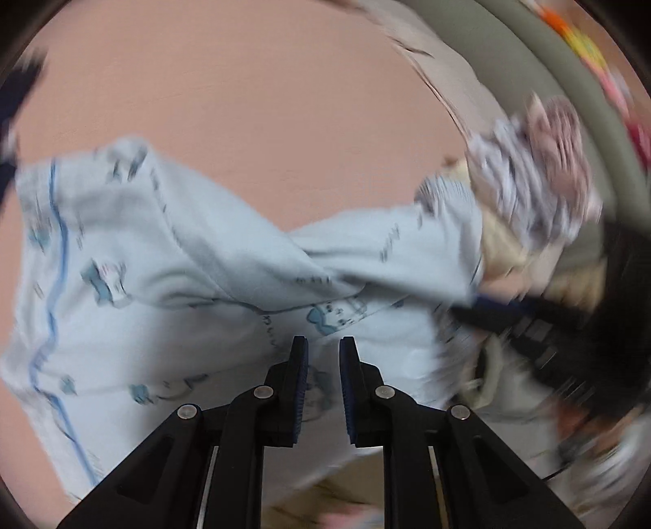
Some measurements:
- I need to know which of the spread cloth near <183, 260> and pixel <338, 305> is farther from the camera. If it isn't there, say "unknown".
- Pixel <338, 305>
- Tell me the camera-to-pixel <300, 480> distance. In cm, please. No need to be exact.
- 12 cm
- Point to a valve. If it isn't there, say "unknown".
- unknown
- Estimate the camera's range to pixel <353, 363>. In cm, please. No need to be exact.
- 10 cm
